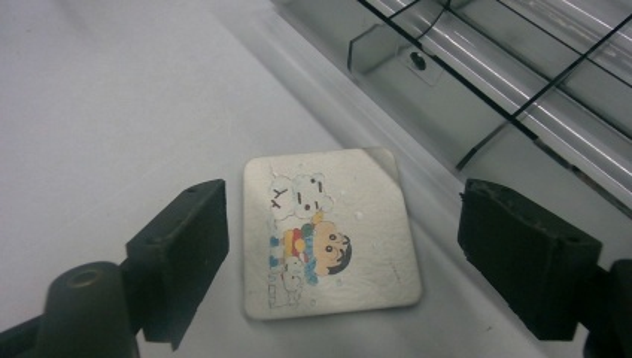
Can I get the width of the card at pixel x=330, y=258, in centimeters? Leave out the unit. 5.8
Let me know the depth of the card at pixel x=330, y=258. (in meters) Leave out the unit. 0.110
